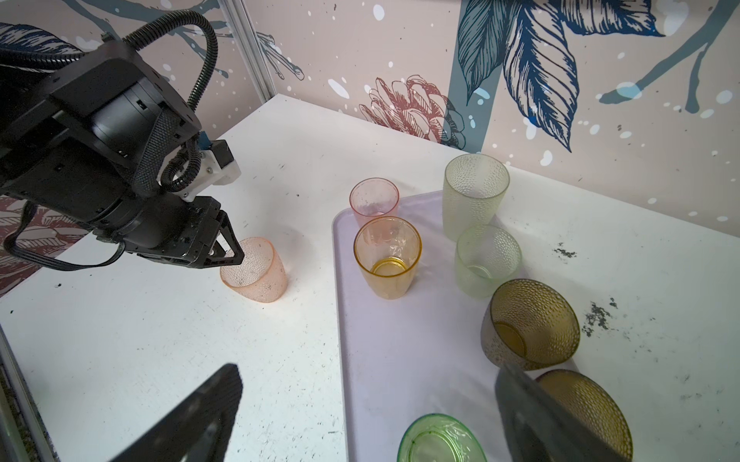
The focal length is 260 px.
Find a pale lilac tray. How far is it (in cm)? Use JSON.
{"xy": [417, 368], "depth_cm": 32.2}
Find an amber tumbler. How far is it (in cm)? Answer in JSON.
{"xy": [530, 331], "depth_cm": 30.7}
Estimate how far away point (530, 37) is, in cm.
38.0
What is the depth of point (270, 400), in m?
0.322
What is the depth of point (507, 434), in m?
0.087
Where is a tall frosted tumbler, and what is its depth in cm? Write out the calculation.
Position in the image: (476, 177)
Edges: (474, 224), (477, 154)
Apparent size = √((477 − 474)² + (224 − 154)²) = 70 px
Actual size ≈ 9.3 cm
Distance from the camera = focal length × actual size ÷ apparent size = 260 × 9.3 ÷ 70 = 34.5 cm
